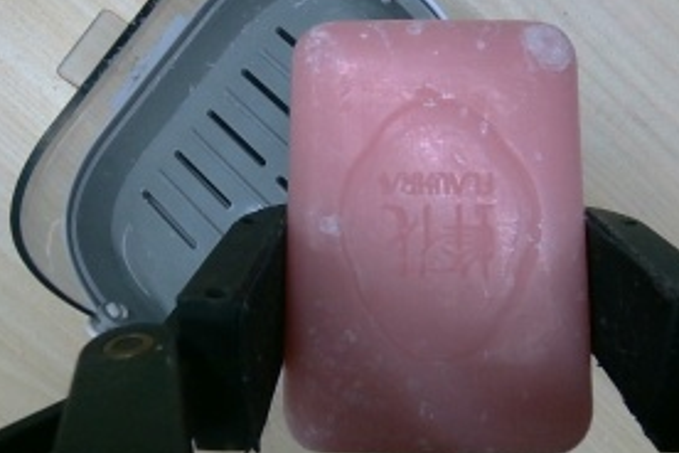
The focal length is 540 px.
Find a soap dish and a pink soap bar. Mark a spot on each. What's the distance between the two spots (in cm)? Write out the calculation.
Soap dish: pixel (158, 158), depth ≈ 16.7 cm
Pink soap bar: pixel (441, 365), depth ≈ 8.7 cm
Gap across the image ≈ 9.1 cm
Depth gap = 16.7 - 8.7 = 8.0 cm
Straight-line distance = √(gap across the image² + depth gap²) = √(9.1² + 8.0²) = 12.1 cm
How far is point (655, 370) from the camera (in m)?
0.07
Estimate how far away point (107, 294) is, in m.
0.15
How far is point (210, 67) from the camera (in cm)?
16.5
